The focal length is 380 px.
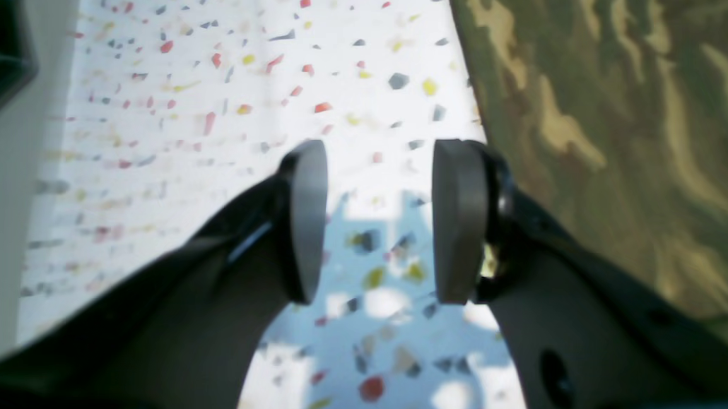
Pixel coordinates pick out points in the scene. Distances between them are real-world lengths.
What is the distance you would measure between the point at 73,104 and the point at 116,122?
2.94 inches

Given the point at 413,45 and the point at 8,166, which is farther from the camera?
the point at 8,166

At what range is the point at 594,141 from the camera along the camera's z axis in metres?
0.207

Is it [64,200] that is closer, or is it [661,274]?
[661,274]

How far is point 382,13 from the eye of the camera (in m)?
0.287

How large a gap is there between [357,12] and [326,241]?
0.179 m

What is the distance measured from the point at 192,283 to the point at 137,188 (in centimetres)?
30.6

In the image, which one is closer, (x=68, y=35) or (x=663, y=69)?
(x=663, y=69)

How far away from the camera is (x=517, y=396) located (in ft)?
0.631

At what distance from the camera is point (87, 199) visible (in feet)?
1.136

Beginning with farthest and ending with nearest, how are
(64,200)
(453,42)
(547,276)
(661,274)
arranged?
(64,200) → (453,42) → (661,274) → (547,276)

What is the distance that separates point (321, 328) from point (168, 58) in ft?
0.944

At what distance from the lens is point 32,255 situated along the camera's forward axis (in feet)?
1.163

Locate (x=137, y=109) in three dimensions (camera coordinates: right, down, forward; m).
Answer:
(-0.203, -0.086, 0.357)

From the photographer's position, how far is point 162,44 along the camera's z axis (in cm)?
37.0

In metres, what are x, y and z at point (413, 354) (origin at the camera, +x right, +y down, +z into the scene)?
(0.028, 0.085, 0.217)

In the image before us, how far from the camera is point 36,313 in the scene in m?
0.332

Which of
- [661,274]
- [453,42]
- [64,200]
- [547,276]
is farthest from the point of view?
[64,200]

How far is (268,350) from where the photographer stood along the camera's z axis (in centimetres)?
24.8

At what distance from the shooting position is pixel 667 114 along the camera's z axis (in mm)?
194

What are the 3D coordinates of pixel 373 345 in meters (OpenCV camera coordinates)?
(0.006, 0.082, 0.227)

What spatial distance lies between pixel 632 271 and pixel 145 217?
336mm

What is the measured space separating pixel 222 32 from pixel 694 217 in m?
0.369
